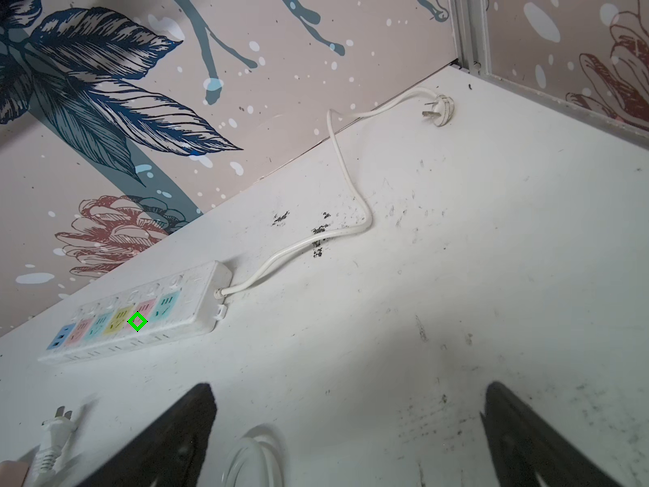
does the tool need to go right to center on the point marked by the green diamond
No.

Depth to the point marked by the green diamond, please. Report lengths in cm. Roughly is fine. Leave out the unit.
33

